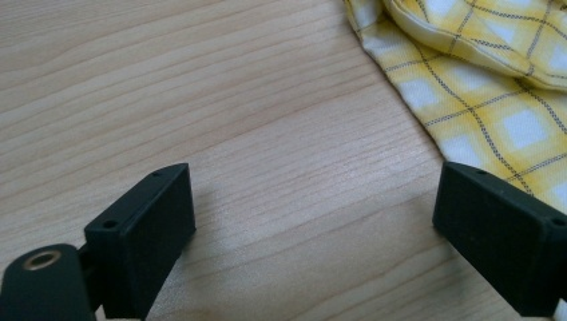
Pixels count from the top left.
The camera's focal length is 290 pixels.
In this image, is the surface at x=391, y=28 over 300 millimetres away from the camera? nope
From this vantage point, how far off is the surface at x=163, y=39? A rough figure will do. ~135 millimetres
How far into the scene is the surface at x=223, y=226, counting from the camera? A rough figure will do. ~101 millimetres
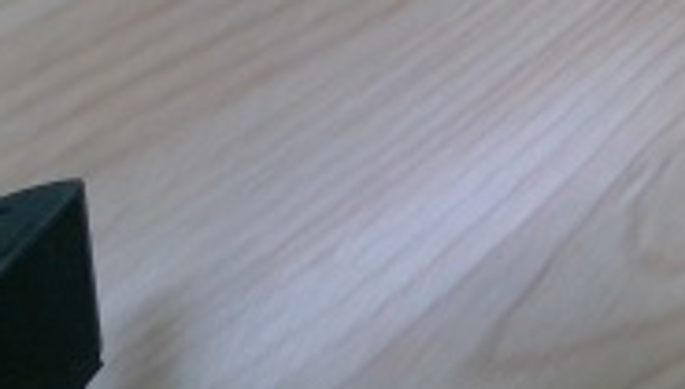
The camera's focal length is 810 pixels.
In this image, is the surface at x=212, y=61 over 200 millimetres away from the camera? nope
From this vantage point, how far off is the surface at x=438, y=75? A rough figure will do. ~133 millimetres
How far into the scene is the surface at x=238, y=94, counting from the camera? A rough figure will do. ~131 millimetres
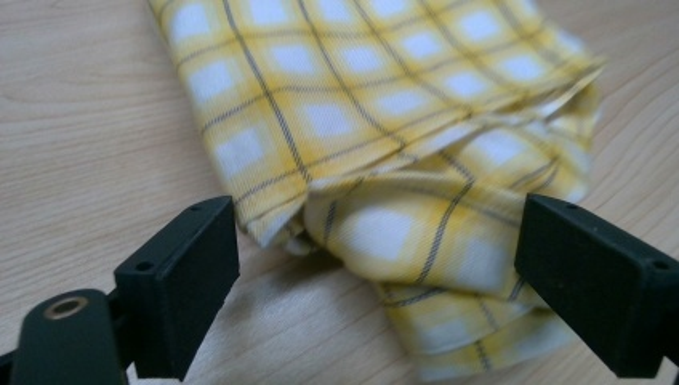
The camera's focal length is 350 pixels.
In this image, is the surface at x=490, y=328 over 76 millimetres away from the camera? yep
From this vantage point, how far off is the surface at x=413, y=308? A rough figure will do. ~97 millimetres
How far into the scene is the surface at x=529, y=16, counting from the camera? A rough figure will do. ~155 millimetres
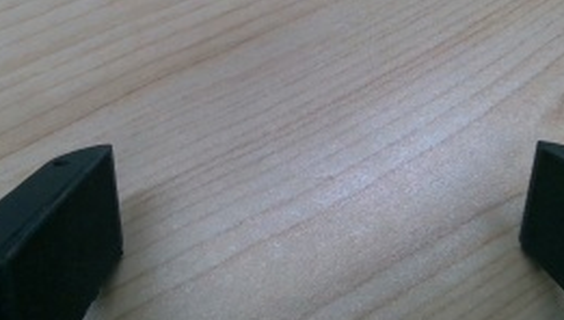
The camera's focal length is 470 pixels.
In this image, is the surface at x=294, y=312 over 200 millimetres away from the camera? nope
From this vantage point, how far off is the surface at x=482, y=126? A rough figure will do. ~114 millimetres
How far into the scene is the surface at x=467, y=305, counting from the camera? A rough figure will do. ~97 millimetres
